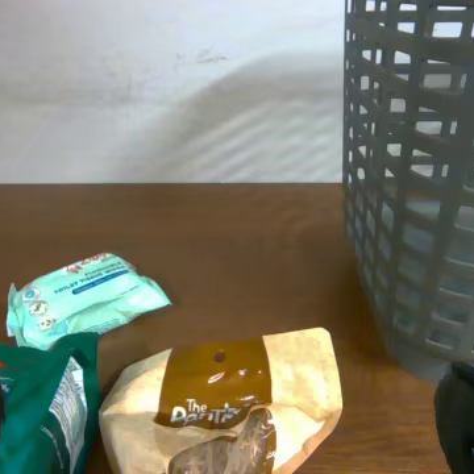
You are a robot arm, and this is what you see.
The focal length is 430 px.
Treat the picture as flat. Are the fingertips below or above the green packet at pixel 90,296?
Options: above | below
below
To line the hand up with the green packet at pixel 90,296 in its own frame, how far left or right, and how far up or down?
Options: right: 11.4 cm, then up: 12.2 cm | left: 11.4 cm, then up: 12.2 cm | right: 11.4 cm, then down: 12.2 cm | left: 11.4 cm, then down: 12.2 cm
left: 11.4 cm, then down: 12.2 cm
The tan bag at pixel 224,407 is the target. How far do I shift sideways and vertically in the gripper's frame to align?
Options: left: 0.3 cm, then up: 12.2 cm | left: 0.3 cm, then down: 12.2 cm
left: 0.3 cm, then down: 12.2 cm
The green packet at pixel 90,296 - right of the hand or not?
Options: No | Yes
No
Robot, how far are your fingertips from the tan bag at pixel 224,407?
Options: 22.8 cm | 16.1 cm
16.1 cm
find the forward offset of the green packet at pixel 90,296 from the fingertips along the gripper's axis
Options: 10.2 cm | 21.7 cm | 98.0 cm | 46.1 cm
21.7 cm
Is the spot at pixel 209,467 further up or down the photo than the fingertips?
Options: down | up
down
